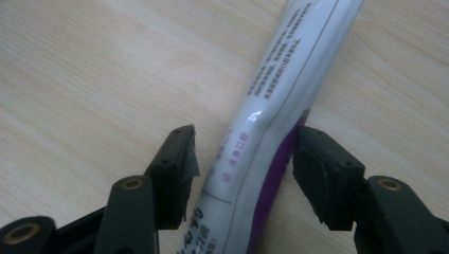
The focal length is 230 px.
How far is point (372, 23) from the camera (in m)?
0.136
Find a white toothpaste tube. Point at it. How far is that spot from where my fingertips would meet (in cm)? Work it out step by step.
Where the fingertips would meet: pixel (242, 140), depth ≈ 11.2 cm
White toothpaste tube: pixel (231, 212), depth ≈ 9.3 cm
Ahead = object depth - fingertip depth = 9.3 - 11.2 = -1.9 cm
Right of the fingertips ≈ -0.6 cm
Down from the fingertips ≈ 2.8 cm
Total distance = √(ahead² + right² + down²) = √((-1.9)² + (-0.6)² + 2.8²) = 3.4 cm
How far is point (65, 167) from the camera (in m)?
0.119
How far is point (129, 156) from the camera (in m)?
0.120
